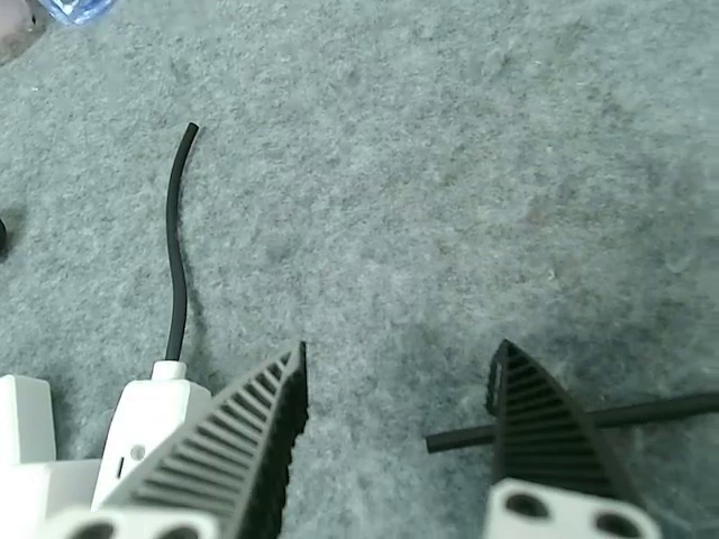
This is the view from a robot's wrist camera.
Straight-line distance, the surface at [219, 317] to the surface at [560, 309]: 12.9 centimetres.
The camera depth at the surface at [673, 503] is 13.3 centimetres.
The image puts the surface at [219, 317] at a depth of 20.6 centimetres.
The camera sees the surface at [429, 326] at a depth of 17.6 centimetres.
